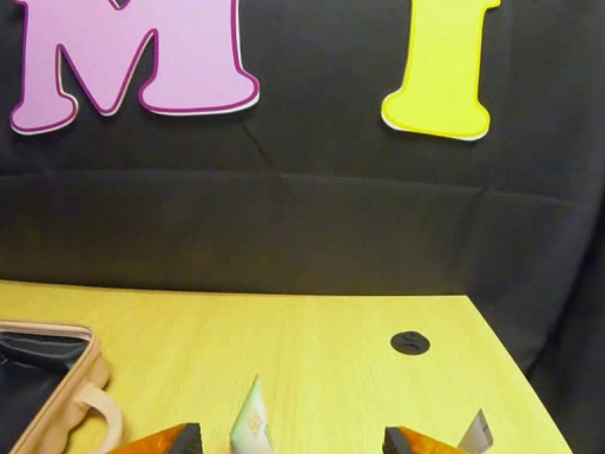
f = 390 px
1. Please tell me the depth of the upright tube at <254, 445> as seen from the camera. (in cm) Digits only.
20
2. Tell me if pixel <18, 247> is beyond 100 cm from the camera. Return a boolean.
false
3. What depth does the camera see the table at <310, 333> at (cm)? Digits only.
51
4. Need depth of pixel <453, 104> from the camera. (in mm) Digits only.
463
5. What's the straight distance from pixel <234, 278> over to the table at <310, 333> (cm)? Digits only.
16
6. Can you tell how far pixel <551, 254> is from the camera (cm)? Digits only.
57
